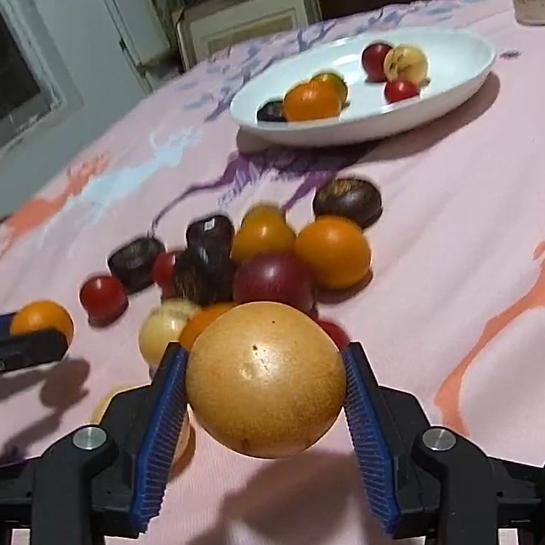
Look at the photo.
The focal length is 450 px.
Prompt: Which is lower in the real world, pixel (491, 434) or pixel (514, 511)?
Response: Pixel (491, 434).

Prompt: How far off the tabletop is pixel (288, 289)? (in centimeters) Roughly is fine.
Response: 2 cm.

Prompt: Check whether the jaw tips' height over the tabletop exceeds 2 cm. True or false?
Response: True.

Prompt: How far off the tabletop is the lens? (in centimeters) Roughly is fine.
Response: 15 cm.

